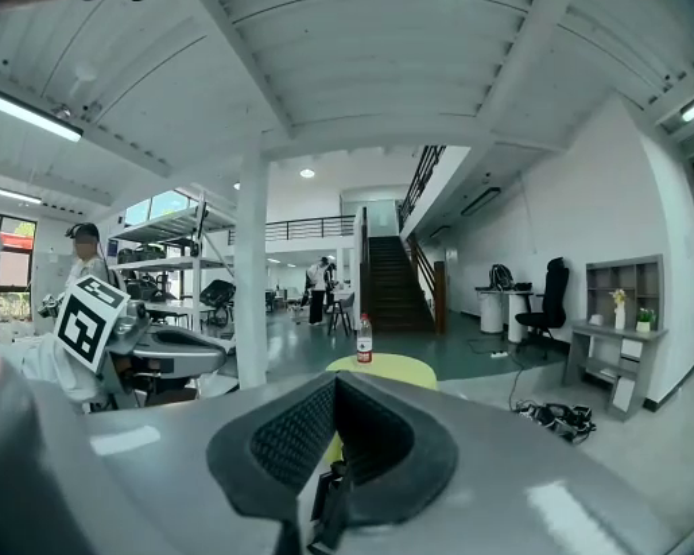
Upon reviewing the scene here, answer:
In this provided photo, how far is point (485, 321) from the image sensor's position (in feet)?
10.491

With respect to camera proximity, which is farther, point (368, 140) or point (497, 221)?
point (497, 221)

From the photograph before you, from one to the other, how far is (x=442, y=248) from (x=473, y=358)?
4278 millimetres

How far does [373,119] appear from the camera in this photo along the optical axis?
5.696 ft

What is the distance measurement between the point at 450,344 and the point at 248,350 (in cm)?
277.0

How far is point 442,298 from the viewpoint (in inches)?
139.49

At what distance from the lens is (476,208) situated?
324.6cm

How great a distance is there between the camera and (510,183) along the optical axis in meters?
2.781

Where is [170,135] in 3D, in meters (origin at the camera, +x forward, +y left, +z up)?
(1.543, 2.012, 1.620)

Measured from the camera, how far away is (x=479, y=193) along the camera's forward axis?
3.415 metres

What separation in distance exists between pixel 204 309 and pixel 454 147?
3302mm

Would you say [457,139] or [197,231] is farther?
[457,139]

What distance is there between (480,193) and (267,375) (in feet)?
15.243

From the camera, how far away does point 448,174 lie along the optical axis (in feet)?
8.370

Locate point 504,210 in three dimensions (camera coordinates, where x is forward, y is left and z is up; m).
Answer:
(3.082, -2.889, 1.191)

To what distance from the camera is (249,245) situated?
183.0 cm

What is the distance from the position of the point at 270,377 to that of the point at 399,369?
59.58 inches

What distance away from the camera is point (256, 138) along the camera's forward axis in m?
1.887

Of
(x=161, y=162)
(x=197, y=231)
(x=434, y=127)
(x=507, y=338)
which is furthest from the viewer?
(x=507, y=338)

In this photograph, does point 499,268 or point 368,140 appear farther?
point 499,268

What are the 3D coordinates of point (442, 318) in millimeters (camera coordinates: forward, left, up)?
(3536, -1765, -764)

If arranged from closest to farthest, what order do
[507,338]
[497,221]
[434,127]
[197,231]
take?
[197,231] < [434,127] < [507,338] < [497,221]

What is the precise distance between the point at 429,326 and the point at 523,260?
6.724 feet
